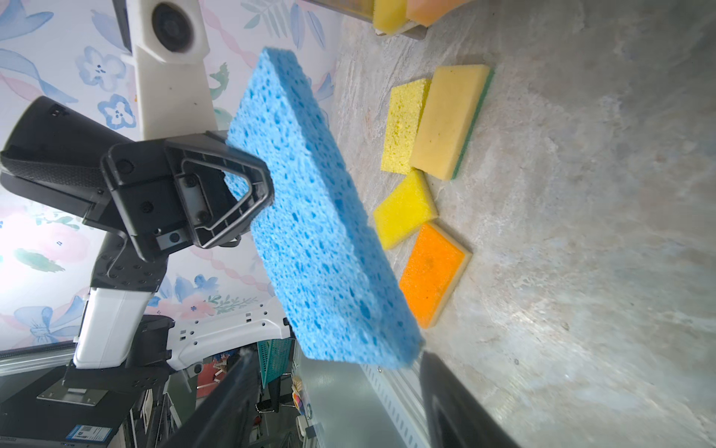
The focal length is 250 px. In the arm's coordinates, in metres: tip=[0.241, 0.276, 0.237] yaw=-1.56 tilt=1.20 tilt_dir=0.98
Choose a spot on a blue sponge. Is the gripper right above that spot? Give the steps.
Blue sponge: pixel (339, 294)
Where the gripper would land: (377, 357)
Offset right in the picture ≈ -0.010 m
Offset up in the picture ≈ 0.023 m
Picture right, in the arm's axes = (cos(yaw), sin(yaw)) = (cos(-1.56), sin(-1.56)) = (0.011, -1.000)
Picture up, in the arm's axes = (-sin(yaw), cos(yaw)) = (1.000, 0.011)
Move = offset right × picture right + offset up × picture up = -0.010 × (0.011, -1.000) + 0.023 × (1.000, 0.011) = (0.023, 0.010) m
Goal = tip + move = (0.241, 0.276) + (0.023, 0.010) = (0.264, 0.286) m
Distance to move = √(0.023² + 0.010²) = 0.025 m
Lined up (within 0.02 m)? 0.025 ≥ 0.02, so no
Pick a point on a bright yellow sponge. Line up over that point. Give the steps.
Bright yellow sponge: pixel (408, 95)
Where the gripper would land: (377, 357)
Offset right in the picture ≈ -0.176 m (as if seen from straight overhead; perspective puts the point's pixel right of the landing spot)
Offset up in the picture ≈ 0.247 m
Picture right, in the arm's axes = (cos(yaw), sin(yaw)) = (cos(-1.56), sin(-1.56)) = (0.011, -1.000)
Picture up, in the arm's axes = (-sin(yaw), cos(yaw)) = (1.000, 0.011)
Move = offset right × picture right + offset up × picture up = -0.176 × (0.011, -1.000) + 0.247 × (1.000, 0.011) = (0.245, 0.179) m
Goal = tip + move = (0.241, 0.276) + (0.245, 0.179) = (0.486, 0.455) m
Distance to move = √(0.245² + 0.179²) = 0.303 m
Lined up before moving (within 0.02 m)? 0.303 ≥ 0.02, so no
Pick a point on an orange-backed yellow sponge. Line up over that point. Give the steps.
Orange-backed yellow sponge: pixel (438, 260)
Where the gripper would land: (377, 357)
Offset right in the picture ≈ -0.136 m (as if seen from straight overhead; perspective puts the point's pixel right of the landing spot)
Offset up in the picture ≈ 0.027 m
Picture right, in the arm's axes = (cos(yaw), sin(yaw)) = (cos(-1.56), sin(-1.56)) = (0.011, -1.000)
Picture up, in the arm's axes = (-sin(yaw), cos(yaw)) = (1.000, 0.011)
Move = offset right × picture right + offset up × picture up = -0.136 × (0.011, -1.000) + 0.027 × (1.000, 0.011) = (0.026, 0.136) m
Goal = tip + move = (0.241, 0.276) + (0.026, 0.136) = (0.267, 0.412) m
Distance to move = √(0.026² + 0.136²) = 0.138 m
Lined up before moving (within 0.02 m)? 0.138 ≥ 0.02, so no
